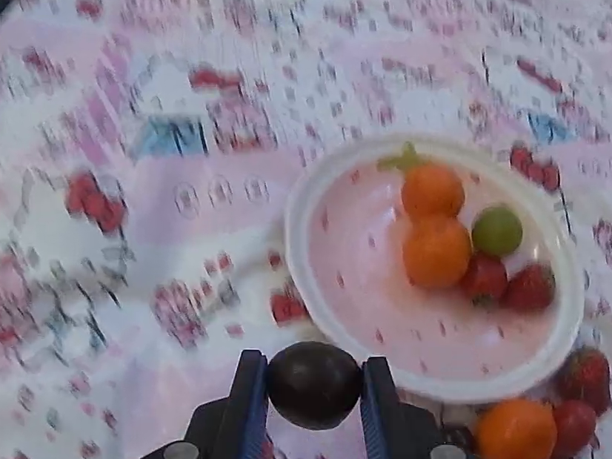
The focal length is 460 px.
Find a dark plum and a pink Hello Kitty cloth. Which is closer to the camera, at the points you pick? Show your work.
Dark plum: pixel (313, 385), depth ≈ 10.8 cm
Pink Hello Kitty cloth: pixel (86, 238), depth ≈ 24.5 cm
Compare the depths: 10.8 < 24.5
Closer: dark plum
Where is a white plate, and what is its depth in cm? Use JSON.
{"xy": [309, 238], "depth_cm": 27.3}
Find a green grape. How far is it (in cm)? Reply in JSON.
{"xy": [497, 230], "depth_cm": 25.8}
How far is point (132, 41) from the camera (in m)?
0.36
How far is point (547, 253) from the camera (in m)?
0.29
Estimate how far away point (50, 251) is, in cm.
23.7
